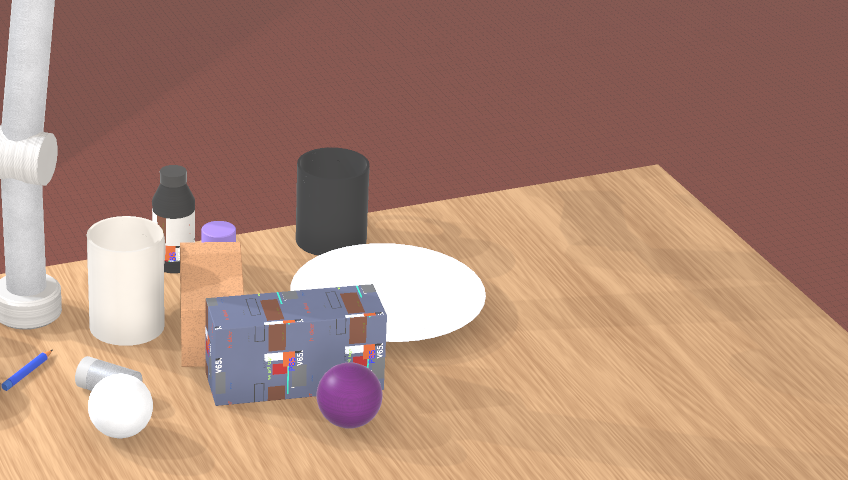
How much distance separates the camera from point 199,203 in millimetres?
4219

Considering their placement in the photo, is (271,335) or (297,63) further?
(297,63)

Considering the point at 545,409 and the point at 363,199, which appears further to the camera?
the point at 363,199

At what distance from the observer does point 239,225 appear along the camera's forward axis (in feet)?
13.617

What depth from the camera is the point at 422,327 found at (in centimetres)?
243.8

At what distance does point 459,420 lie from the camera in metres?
2.288

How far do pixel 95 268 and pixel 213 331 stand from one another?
173 mm

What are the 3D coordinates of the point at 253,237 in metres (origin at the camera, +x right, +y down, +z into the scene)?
(-0.199, -0.003, 2.606)

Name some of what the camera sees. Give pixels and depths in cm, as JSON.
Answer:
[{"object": "mug", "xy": [331, 199], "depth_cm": 253.7}, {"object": "ball", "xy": [349, 395], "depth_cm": 222.5}]

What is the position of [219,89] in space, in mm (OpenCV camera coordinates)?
(-427, -314, 4664)

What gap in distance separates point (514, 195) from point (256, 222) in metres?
1.496

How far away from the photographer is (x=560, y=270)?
257.1 centimetres

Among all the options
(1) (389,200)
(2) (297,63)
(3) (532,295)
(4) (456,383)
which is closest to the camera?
(4) (456,383)

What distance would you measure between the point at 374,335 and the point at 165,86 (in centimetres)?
245.6

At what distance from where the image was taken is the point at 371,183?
4.323 m

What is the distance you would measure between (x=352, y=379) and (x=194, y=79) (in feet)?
8.369

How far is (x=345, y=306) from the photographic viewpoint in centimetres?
229.7

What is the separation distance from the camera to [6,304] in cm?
238.9
